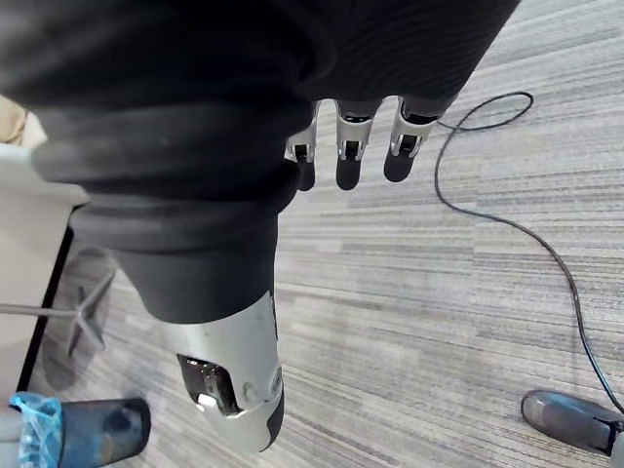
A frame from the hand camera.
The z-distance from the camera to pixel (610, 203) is 51 cm.
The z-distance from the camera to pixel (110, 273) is 150 cm.
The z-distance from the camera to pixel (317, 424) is 67 cm.
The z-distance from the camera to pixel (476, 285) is 58 cm.
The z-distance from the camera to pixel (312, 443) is 66 cm.
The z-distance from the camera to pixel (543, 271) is 53 cm.
